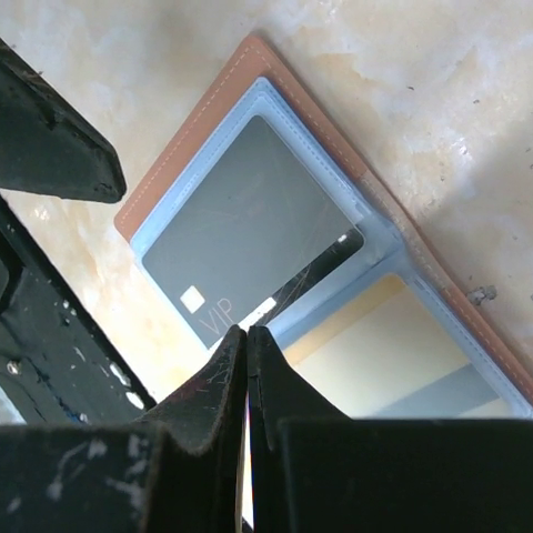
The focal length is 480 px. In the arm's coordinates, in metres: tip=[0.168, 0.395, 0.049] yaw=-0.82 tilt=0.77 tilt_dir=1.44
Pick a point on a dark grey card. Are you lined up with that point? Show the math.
Dark grey card: pixel (261, 235)
Going straight down, the gripper lands at: (290, 309)
Offset right in the image ≈ -0.012 m
Offset up in the image ≈ 0.025 m
Image right, in the arm's axes = (cos(yaw), sin(yaw)) = (cos(-0.82), sin(-0.82)) = (0.682, -0.731)
Image up, in the arm's axes = (-sin(yaw), cos(yaw)) = (0.731, 0.682)
Move = offset right × image right + offset up × image up = -0.012 × (0.682, -0.731) + 0.025 × (0.731, 0.682) = (0.010, 0.026) m
Target = tip + move = (0.168, 0.395) + (0.010, 0.026) = (0.178, 0.421) m
Distance to move = √(0.010² + 0.026²) = 0.028 m
Lined up (within 0.02 m)? 0.028 ≥ 0.02, so no
